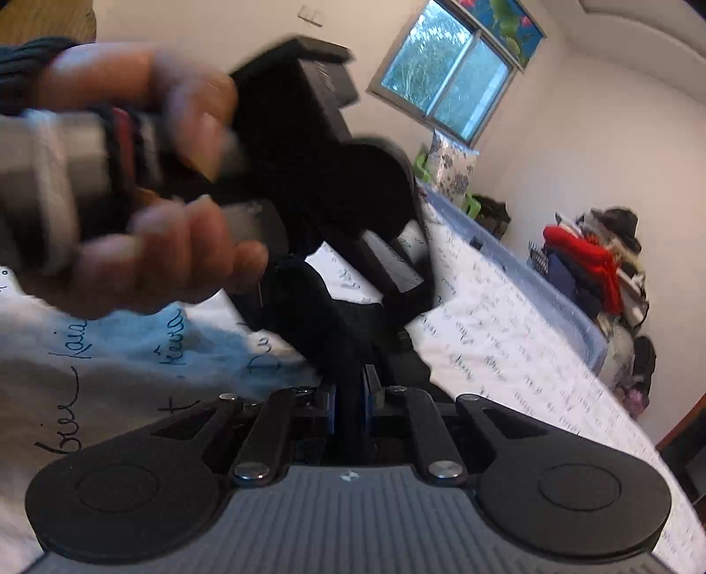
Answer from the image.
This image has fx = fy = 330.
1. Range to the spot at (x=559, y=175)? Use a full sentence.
The picture puts the spot at (x=559, y=175) at a depth of 2.2 metres.
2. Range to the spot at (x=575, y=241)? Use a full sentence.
The picture puts the spot at (x=575, y=241) at a depth of 1.6 metres.
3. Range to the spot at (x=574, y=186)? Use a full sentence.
The picture puts the spot at (x=574, y=186) at a depth of 2.1 metres.
